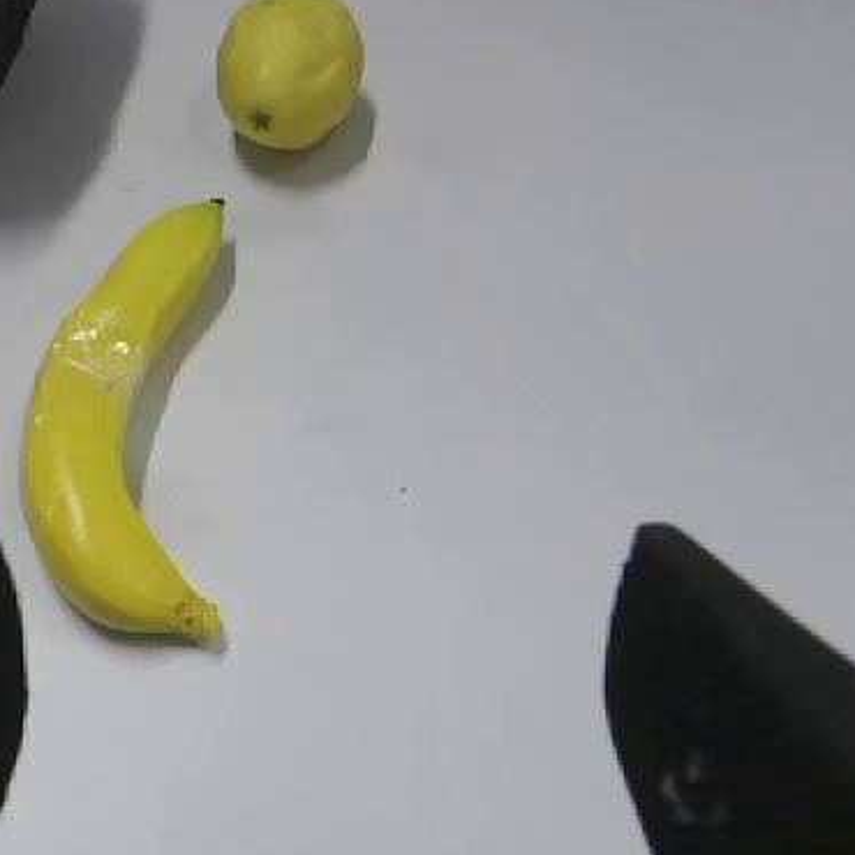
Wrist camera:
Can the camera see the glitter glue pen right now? nope
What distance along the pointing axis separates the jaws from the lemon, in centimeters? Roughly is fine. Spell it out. thirty-seven centimetres
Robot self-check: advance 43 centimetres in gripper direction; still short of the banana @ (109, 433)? nope
